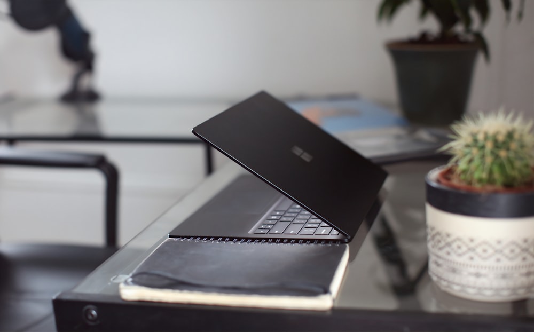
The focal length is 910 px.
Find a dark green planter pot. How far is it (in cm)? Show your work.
Pixel: (433, 80)
Opposite edges: (422, 45), (446, 125)
Size in pixels = √((446 − 422)² + (125 − 45)²) = 84 px
True size ≈ 15.6 cm
Depth = focal length × true size / size in pixels = 910 × 15.6 / 84 = 169.0 cm
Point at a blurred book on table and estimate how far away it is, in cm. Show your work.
Pixel: (372, 128)
Opposite edges: (287, 101), (436, 149)
Size in pixels = √((436 − 287)² + (149 − 101)²) = 157 px
True size ≈ 28.5 cm
Depth = focal length × true size / size in pixels = 910 × 28.5 / 157 = 165.2 cm
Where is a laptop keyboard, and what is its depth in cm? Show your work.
Pixel: (293, 222)
Opposite edges: (263, 219), (338, 231)
Size in pixels = √((338 − 263)² + (231 − 219)²) = 76 px
True size ≈ 9.6 cm
Depth = focal length × true size / size in pixels = 910 × 9.6 / 76 = 114.9 cm
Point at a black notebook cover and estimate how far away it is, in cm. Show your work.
Pixel: (240, 273)
Opposite edges: (119, 286), (344, 271)
Size in pixels = √((344 − 119)² + (286 − 271)²) = 225 px
True size ≈ 25.0 cm
Depth = focal length × true size / size in pixels = 910 × 25.0 / 225 = 101.1 cm
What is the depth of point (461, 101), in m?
1.725
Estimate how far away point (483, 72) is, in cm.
198.7
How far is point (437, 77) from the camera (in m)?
1.698
